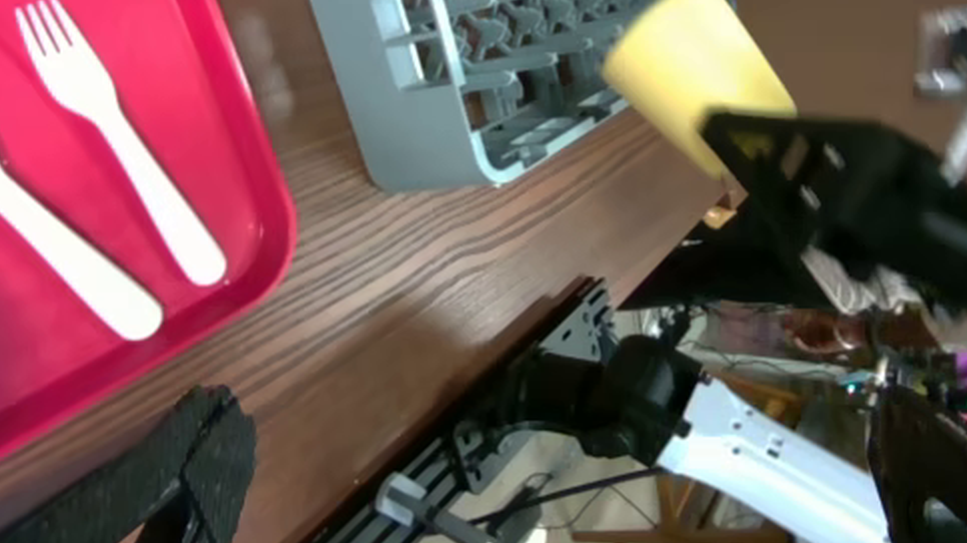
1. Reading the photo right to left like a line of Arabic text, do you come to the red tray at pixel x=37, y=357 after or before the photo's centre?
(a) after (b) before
a
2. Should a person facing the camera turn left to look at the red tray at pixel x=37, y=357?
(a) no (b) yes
a
